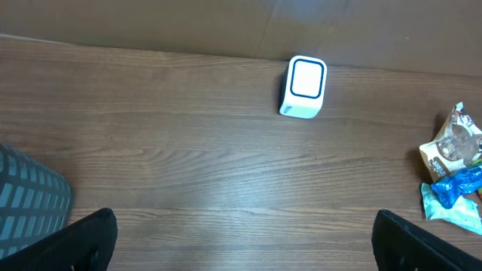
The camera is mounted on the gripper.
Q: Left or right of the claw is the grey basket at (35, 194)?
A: left
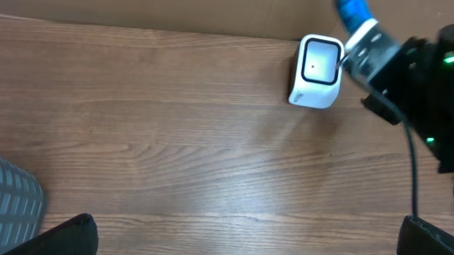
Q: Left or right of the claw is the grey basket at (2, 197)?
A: left
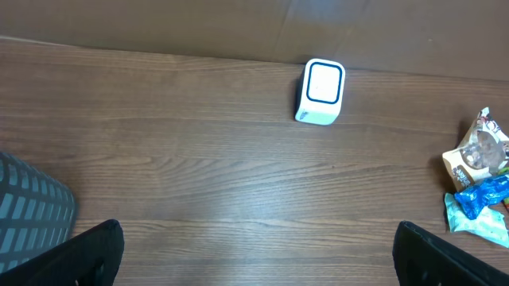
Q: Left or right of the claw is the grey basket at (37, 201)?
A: left
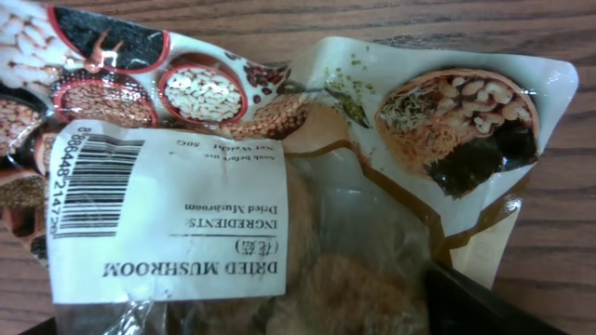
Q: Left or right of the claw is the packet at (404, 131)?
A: right
